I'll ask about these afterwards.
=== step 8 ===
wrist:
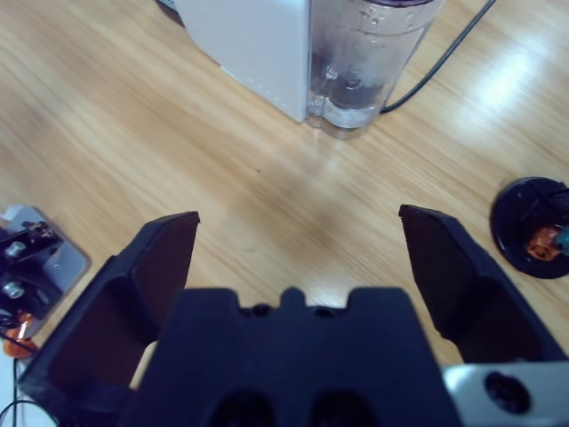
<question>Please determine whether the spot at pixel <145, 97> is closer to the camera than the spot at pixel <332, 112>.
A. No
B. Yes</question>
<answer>A</answer>
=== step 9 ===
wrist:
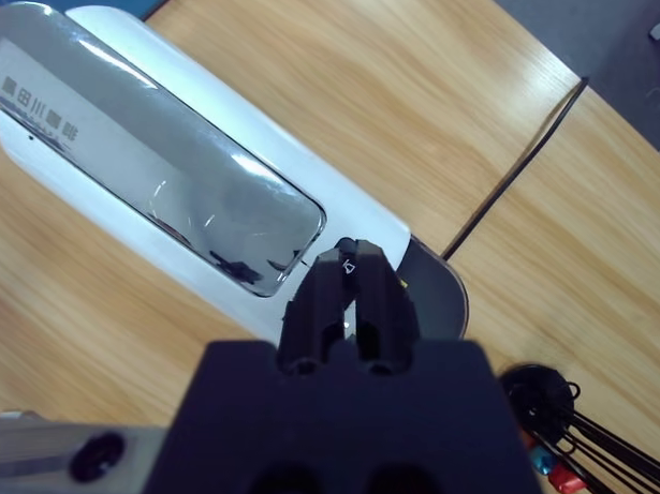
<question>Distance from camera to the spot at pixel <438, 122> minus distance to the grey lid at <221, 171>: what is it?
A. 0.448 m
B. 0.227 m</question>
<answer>B</answer>
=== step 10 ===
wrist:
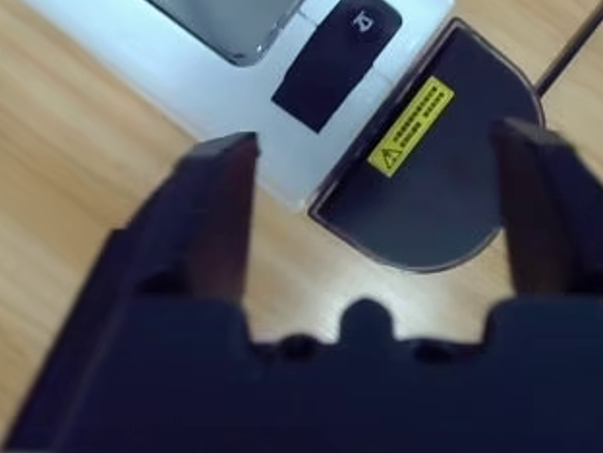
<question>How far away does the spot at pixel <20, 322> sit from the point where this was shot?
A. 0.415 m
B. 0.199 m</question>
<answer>A</answer>
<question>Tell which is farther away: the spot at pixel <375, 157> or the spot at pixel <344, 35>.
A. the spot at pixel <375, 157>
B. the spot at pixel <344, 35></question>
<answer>A</answer>
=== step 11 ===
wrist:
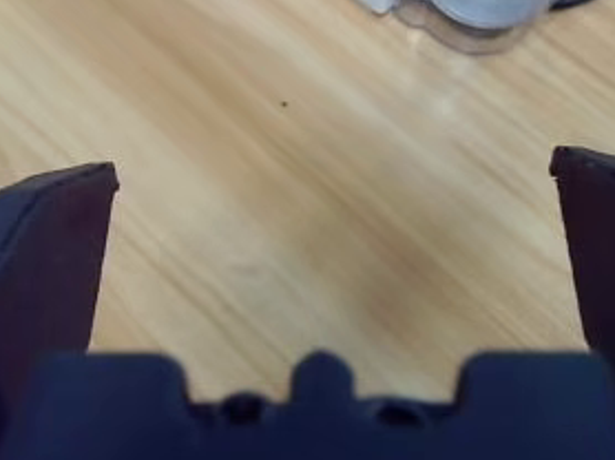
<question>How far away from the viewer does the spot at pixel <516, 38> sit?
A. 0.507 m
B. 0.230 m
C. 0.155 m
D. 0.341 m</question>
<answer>D</answer>
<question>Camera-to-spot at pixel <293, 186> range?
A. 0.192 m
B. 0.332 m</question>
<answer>B</answer>
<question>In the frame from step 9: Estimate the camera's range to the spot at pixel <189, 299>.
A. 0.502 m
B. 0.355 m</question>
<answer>B</answer>
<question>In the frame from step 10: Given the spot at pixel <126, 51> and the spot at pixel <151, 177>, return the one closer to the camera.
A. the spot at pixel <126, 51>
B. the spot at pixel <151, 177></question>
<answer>A</answer>
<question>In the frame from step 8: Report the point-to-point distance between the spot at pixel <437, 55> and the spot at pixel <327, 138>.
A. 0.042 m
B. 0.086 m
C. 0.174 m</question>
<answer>C</answer>
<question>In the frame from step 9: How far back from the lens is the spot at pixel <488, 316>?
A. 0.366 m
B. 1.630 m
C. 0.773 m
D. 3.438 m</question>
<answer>A</answer>
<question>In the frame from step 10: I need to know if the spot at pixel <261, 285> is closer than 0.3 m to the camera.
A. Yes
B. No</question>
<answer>B</answer>
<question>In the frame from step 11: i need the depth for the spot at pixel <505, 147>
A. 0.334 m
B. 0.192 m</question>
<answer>A</answer>
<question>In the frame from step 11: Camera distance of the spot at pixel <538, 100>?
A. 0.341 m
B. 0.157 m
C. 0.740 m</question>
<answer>A</answer>
